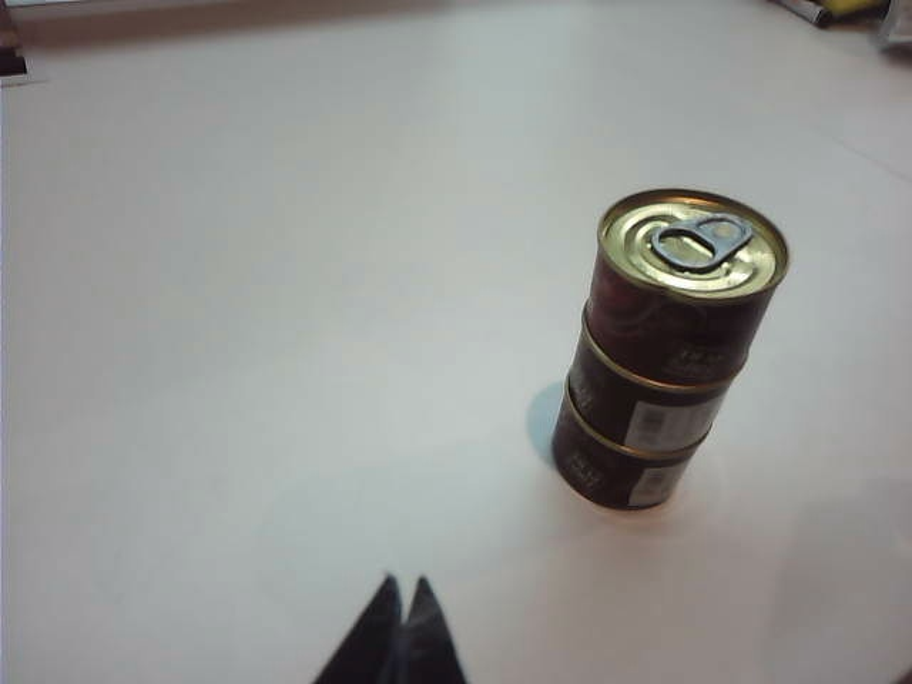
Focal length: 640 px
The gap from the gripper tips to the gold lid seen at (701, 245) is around 14 centimetres.
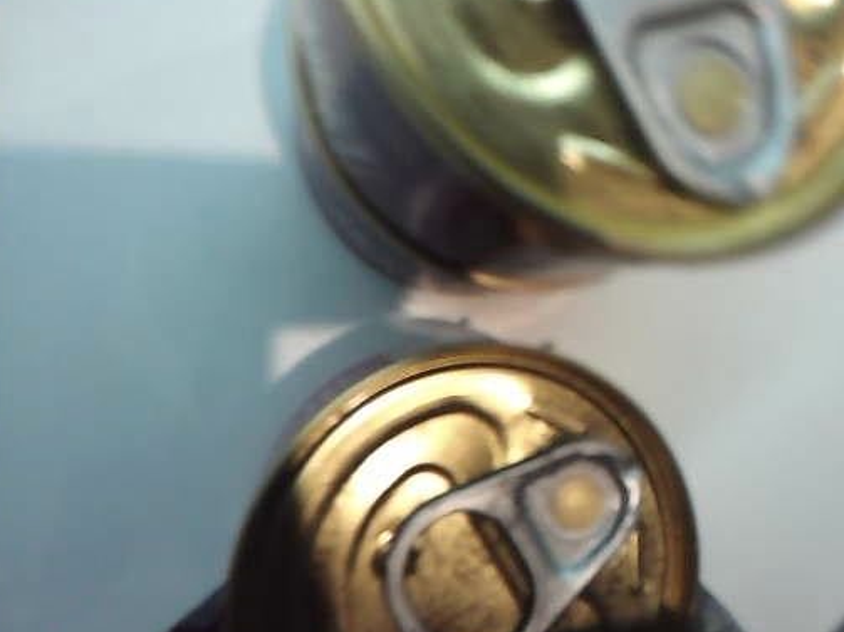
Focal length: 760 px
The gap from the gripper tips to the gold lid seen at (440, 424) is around 3 centimetres.
